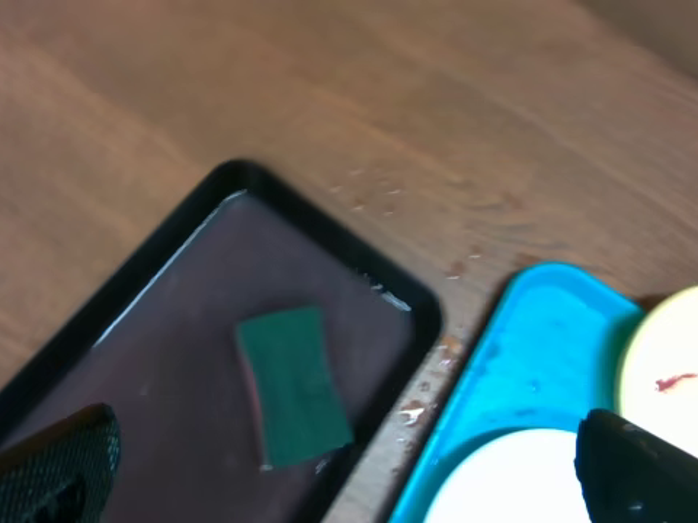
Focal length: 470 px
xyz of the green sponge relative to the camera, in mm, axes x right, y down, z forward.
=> (-27, 97, 287)
